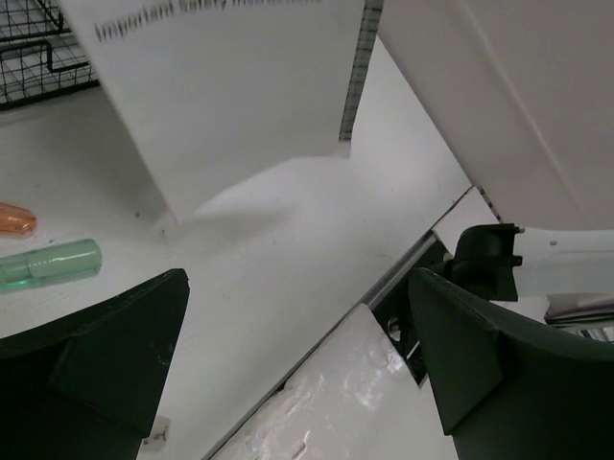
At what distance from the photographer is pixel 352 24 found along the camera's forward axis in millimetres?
244

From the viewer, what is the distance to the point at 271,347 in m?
0.372

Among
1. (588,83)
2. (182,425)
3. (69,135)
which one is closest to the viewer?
(182,425)

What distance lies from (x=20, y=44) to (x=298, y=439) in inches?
17.22

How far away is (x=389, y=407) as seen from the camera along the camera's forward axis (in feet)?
1.393

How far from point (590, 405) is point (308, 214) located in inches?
15.96

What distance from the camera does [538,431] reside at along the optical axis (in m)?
0.068

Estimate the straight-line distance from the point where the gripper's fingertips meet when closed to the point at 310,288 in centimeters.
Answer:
27.5

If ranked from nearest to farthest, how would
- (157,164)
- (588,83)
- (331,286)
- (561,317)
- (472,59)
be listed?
(157,164), (331,286), (588,83), (472,59), (561,317)

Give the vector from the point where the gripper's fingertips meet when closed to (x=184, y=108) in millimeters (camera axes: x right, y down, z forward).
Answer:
(-74, -97, 89)

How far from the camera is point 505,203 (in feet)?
2.278

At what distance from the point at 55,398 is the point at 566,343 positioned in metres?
0.102

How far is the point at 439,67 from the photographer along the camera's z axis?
25.99 inches

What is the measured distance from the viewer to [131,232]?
334 mm

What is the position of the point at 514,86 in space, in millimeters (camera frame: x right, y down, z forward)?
(332, -241, 602)

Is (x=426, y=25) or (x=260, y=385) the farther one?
(x=426, y=25)

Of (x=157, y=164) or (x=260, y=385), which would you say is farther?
(x=260, y=385)

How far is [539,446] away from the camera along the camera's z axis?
0.230ft

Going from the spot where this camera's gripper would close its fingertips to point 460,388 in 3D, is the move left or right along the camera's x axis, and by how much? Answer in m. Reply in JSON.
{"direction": "right", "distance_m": 0.047}

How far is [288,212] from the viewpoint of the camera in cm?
44.0

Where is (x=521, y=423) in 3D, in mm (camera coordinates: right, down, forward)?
(41, 36, 72)

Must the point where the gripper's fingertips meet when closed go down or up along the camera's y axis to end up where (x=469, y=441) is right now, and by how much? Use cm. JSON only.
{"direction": "down", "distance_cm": 3.7}

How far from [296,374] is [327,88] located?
267 millimetres

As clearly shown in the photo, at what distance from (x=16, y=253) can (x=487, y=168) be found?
2.283 feet

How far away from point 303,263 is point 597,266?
286 millimetres

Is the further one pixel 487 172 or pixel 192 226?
pixel 487 172

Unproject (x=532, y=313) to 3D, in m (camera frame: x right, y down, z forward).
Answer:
(0.402, 0.141, 0.670)
